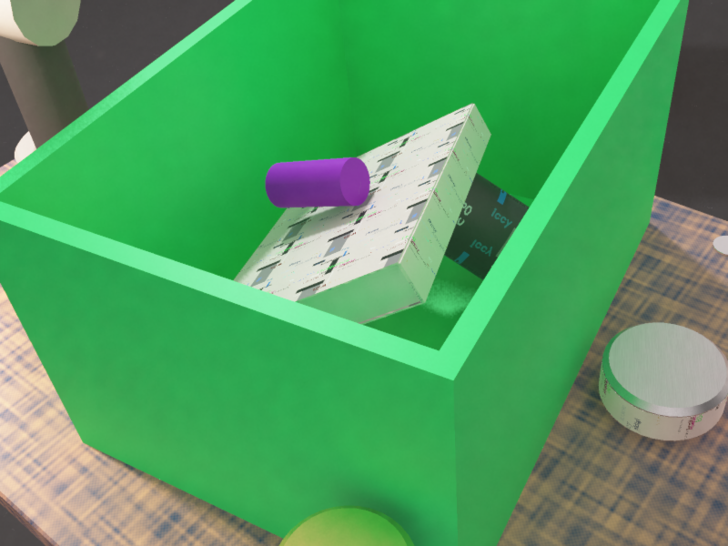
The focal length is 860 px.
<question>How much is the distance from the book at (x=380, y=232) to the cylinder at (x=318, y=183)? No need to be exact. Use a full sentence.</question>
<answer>distance from the book at (x=380, y=232) to the cylinder at (x=318, y=183) is roughly 8 cm</answer>
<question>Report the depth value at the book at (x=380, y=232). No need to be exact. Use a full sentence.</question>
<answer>The camera sees the book at (x=380, y=232) at a depth of 51 cm.</answer>
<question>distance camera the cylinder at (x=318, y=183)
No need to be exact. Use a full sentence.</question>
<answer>The estimated depth of the cylinder at (x=318, y=183) from the camera is 57 cm.</answer>
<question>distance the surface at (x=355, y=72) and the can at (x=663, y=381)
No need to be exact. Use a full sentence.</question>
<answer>The distance separating the surface at (x=355, y=72) and the can at (x=663, y=381) is roughly 39 cm.</answer>
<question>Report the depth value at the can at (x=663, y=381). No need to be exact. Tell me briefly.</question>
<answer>The can at (x=663, y=381) sits 58 cm from the camera.</answer>
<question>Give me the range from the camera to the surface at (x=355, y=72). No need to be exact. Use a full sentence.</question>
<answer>The surface at (x=355, y=72) appears at a camera distance of 79 cm.</answer>
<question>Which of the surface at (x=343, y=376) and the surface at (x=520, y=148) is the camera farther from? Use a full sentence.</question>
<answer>Between the surface at (x=343, y=376) and the surface at (x=520, y=148), the object deeper in the scene is the surface at (x=520, y=148).</answer>
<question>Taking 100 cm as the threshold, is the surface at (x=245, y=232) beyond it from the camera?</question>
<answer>no</answer>
